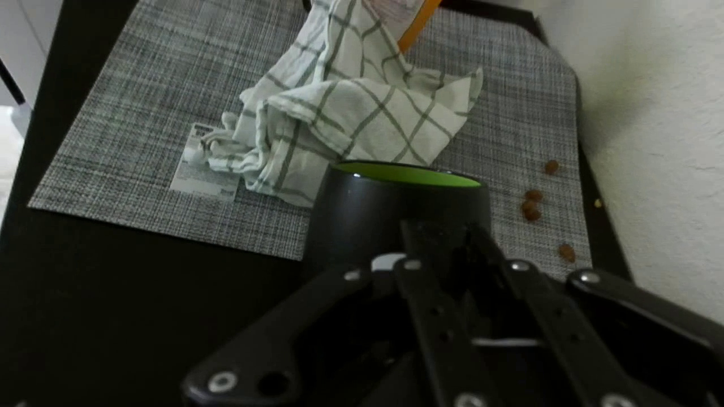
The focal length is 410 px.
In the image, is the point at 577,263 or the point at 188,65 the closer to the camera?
the point at 188,65

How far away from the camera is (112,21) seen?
342 millimetres

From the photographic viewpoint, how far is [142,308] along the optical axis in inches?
10.32

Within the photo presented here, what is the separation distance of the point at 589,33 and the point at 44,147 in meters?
0.526

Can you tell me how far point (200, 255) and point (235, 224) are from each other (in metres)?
0.033

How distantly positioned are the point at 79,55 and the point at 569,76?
0.480 meters

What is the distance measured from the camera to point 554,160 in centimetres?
42.4

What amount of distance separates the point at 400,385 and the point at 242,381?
0.102 ft

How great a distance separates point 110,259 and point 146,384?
8.2cm

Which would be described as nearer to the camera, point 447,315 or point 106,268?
point 447,315

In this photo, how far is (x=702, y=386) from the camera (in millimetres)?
93

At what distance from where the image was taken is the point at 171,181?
0.988 ft

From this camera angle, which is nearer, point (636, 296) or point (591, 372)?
point (591, 372)

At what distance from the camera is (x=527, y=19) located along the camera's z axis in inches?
20.78

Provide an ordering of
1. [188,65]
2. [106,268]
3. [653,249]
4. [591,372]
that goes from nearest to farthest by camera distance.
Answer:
[591,372]
[106,268]
[188,65]
[653,249]

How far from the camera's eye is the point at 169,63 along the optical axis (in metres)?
0.341

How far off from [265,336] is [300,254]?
216 millimetres

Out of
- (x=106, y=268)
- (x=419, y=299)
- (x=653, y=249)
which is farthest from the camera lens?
(x=653, y=249)

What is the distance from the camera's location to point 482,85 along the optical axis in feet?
1.477

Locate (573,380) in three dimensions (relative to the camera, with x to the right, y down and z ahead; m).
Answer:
(0.038, 0.032, 0.075)

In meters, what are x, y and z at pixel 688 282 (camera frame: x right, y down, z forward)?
(0.274, 0.066, 0.353)

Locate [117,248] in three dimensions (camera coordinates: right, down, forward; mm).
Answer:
(-163, 28, 272)

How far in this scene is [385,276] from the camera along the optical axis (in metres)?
0.129
